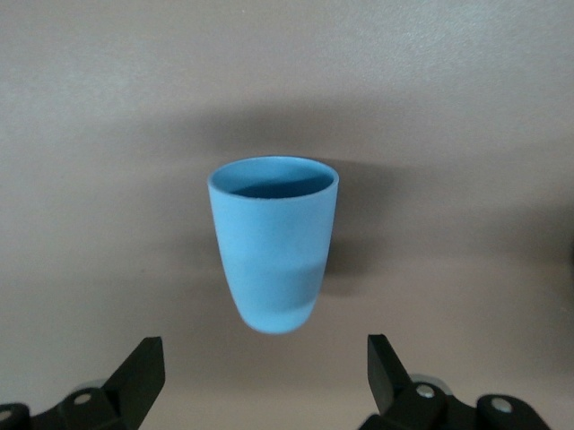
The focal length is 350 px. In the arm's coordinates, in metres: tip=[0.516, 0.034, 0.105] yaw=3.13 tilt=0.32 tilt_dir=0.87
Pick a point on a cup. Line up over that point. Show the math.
Cup: pixel (273, 202)
Where the gripper would land: (286, 287)
Offset right in the image ≈ -0.005 m
Offset up in the image ≈ 0.056 m
Image right, in the arm's axes = (cos(yaw), sin(yaw)) = (cos(3.13), sin(3.13)) = (-1.000, 0.012)
Image up, in the arm's axes = (-sin(yaw), cos(yaw)) = (-0.012, -1.000)
Move = offset right · image right + offset up · image up = -0.005 · (-1.000, 0.012) + 0.056 · (-0.012, -1.000) = (0.004, -0.056) m
Target = tip + move = (0.516, 0.034) + (0.004, -0.056) = (0.520, -0.022) m
Length of the move = √(0.004² + (-0.056)²) = 0.056 m
Lined up already (within 0.02 m)? 0.056 ≥ 0.02, so no
